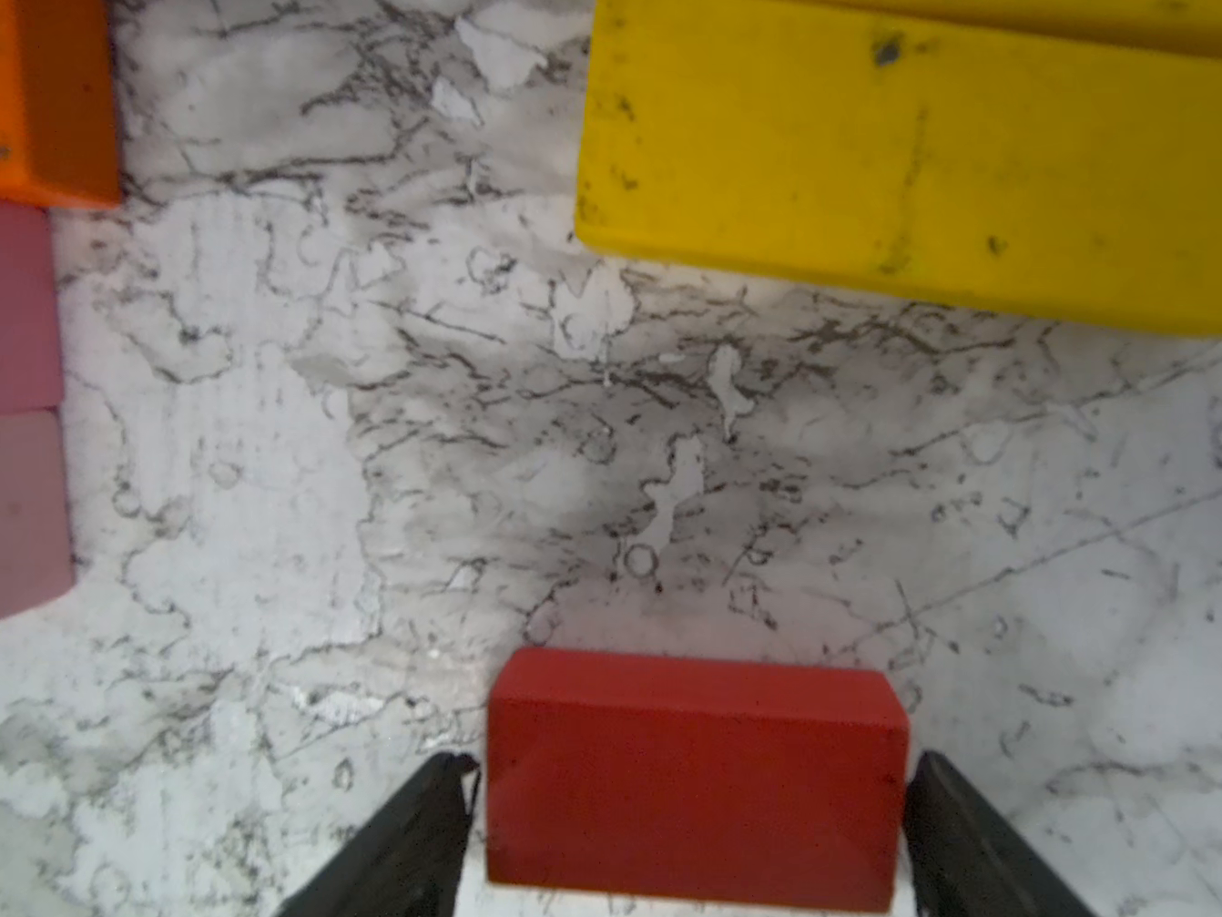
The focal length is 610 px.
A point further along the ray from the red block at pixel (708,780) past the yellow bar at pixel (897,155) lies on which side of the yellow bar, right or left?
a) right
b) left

a) right

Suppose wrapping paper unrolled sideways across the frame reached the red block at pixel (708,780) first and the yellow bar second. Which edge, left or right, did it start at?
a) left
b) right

a) left

